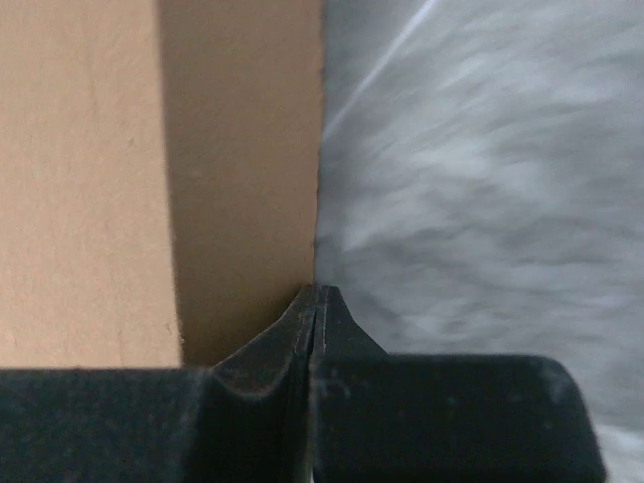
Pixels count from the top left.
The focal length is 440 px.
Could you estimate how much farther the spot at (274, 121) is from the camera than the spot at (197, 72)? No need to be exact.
1in

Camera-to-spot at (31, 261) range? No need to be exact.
5in

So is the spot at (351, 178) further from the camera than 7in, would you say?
No

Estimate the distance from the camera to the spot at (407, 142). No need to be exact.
5in

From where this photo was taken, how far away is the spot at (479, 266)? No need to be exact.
5in

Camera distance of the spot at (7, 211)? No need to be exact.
5in

